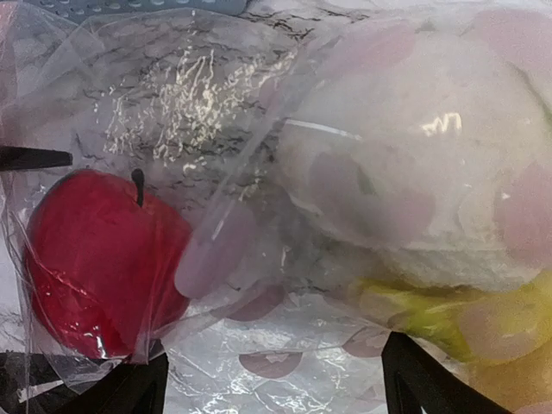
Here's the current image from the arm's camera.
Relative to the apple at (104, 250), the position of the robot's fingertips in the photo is lower.
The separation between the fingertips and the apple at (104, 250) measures 65 mm.
